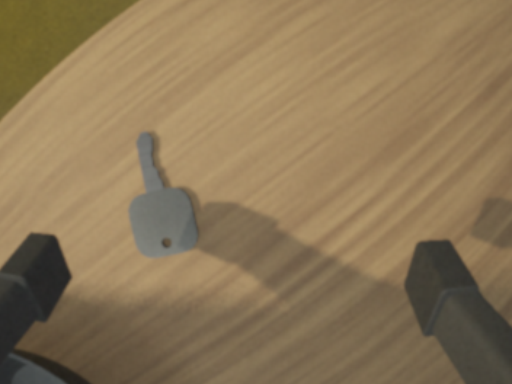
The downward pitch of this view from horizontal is 88°.
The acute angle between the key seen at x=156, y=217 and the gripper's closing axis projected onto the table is 77°.
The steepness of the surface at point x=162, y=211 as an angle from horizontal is 0°.
